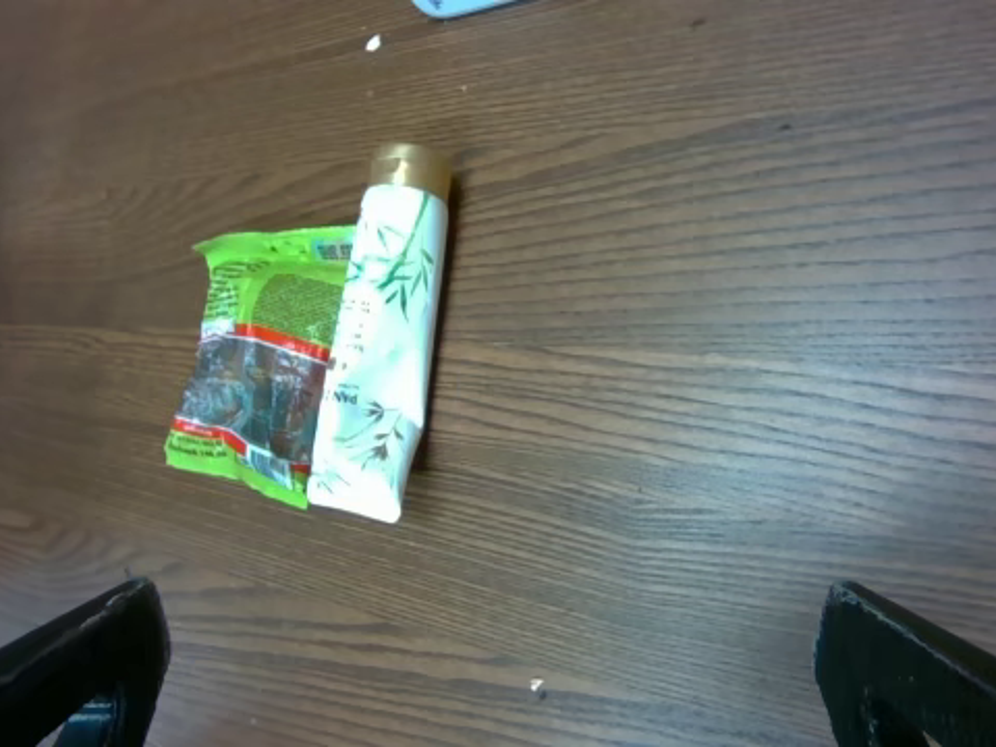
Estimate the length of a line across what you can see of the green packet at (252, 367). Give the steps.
True size: about 16.2 cm
Opposite edges: (233, 478), (276, 233)
Size in the image = sqrt((276 - 233)^2 + (478 - 233)^2) = 249 px
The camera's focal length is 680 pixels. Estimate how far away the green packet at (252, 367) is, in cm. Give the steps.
Depth = focal length * true size / size in the image = 680 * 16.2 / 249 = 44.2 cm
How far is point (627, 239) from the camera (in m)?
0.355
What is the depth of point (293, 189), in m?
0.476
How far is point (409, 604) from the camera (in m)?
0.380
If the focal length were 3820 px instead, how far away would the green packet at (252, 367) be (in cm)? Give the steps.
Depth = focal length * true size / size in the image = 3820 * 16.2 / 249 = 248.5 cm
